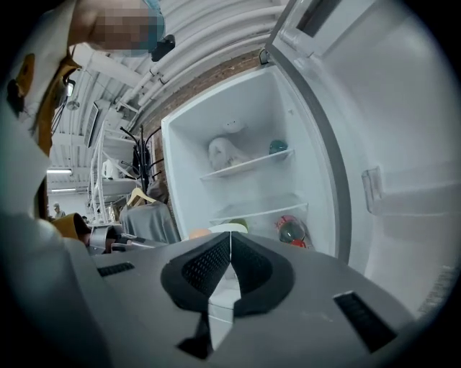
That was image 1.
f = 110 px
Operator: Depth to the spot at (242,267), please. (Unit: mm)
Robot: approx. 86 millimetres
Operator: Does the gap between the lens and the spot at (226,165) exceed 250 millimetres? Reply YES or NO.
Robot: YES
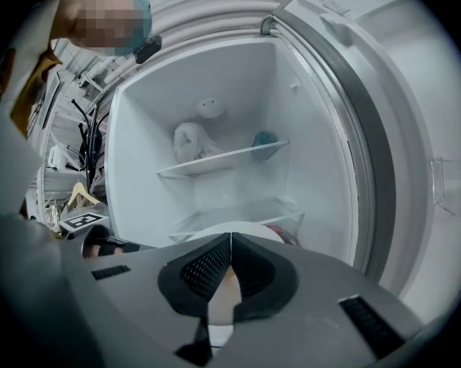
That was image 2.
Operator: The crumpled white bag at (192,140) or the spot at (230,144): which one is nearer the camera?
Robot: the crumpled white bag at (192,140)
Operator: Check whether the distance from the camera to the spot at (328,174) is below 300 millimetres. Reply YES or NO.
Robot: YES
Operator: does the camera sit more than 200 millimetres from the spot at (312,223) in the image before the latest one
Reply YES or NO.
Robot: YES
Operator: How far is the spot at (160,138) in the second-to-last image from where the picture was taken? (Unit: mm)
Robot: approx. 1130 millimetres
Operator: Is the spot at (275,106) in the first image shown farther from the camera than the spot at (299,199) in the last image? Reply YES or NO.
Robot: YES
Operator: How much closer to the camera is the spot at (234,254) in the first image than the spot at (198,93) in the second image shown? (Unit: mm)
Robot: 190 millimetres
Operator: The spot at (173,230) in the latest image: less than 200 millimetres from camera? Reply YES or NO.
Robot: NO
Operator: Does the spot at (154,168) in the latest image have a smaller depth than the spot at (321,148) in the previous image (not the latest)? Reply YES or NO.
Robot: NO
